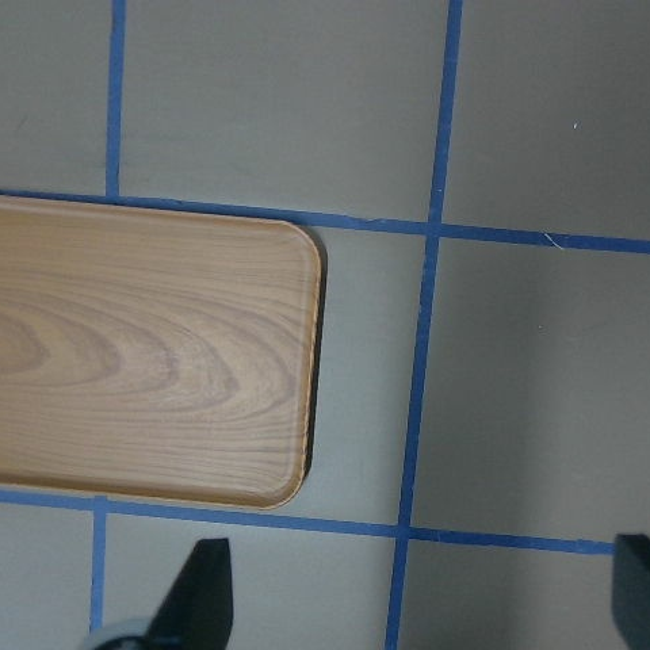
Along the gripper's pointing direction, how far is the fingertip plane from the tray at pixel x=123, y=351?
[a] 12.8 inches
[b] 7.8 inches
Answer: [a]
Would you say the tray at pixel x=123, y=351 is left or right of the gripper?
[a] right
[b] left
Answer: [b]
